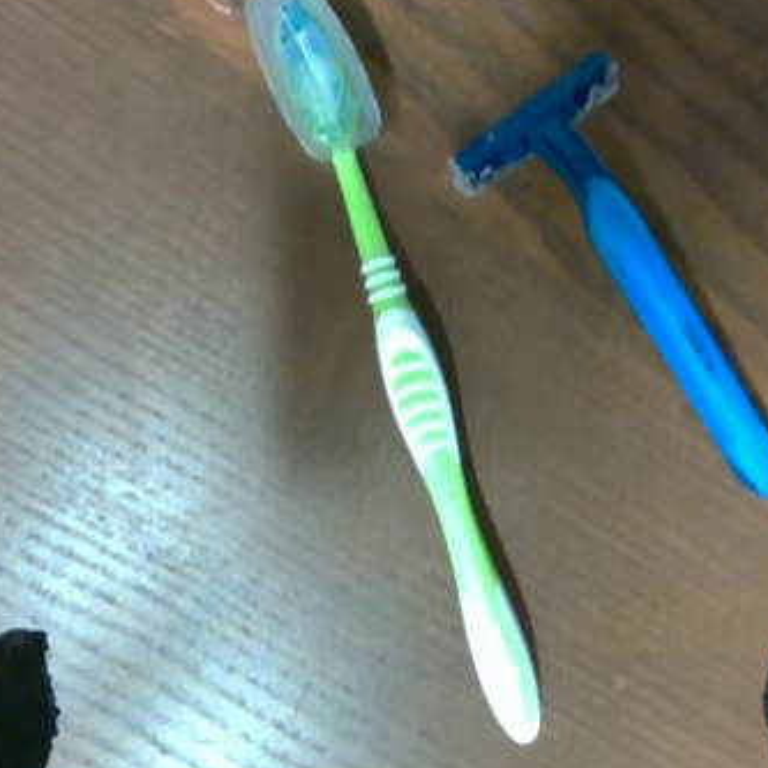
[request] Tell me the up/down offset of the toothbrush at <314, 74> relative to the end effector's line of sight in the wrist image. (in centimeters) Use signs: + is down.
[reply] -6.4
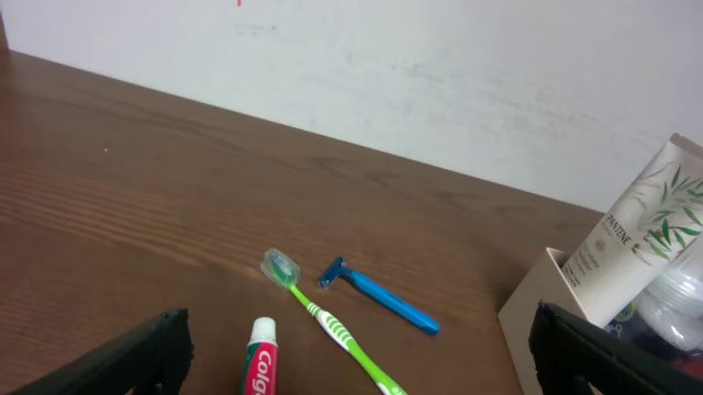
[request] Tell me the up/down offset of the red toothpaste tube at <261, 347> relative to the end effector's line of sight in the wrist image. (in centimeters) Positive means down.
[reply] +12.3
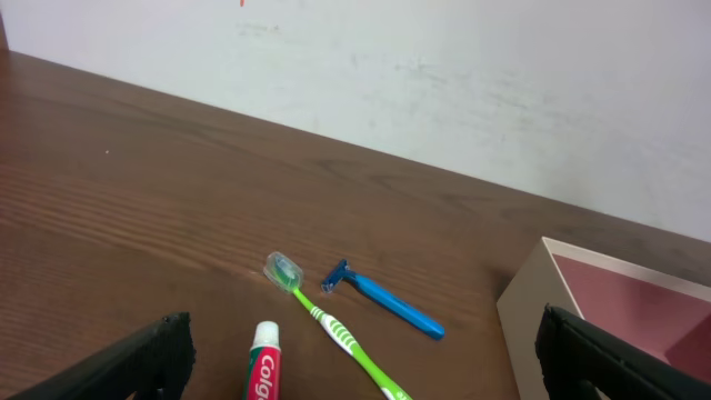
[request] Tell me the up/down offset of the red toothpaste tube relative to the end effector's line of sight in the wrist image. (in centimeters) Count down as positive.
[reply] +12.4
